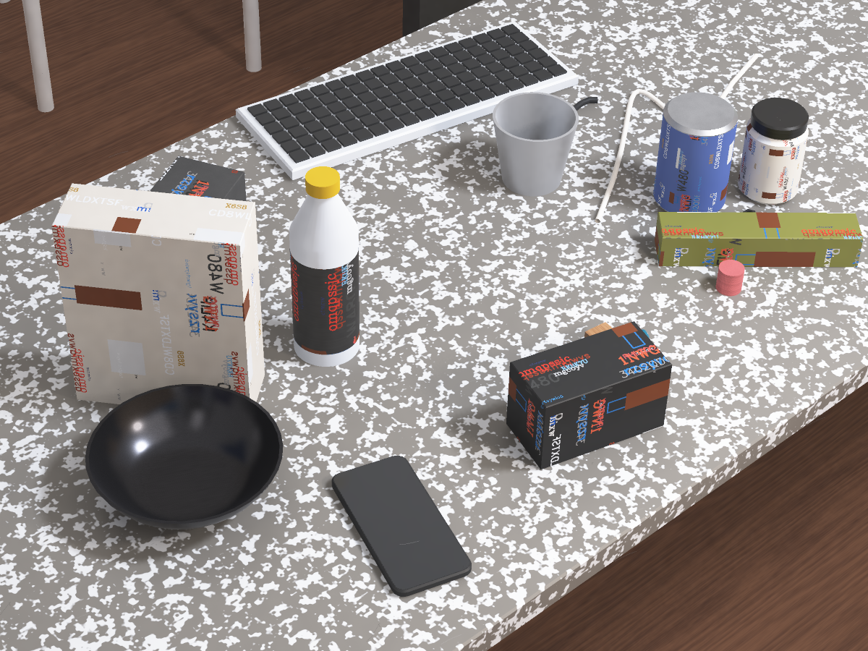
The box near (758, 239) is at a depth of 182 centimeters.
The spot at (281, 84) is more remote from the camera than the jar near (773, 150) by 148 centimeters.
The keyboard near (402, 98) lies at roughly 202 centimeters from the camera.
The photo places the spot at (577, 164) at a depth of 197 centimeters.
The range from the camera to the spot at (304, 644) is 148 centimeters.
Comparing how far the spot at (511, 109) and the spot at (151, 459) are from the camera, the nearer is the spot at (151, 459).
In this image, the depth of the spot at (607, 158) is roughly 198 centimeters.
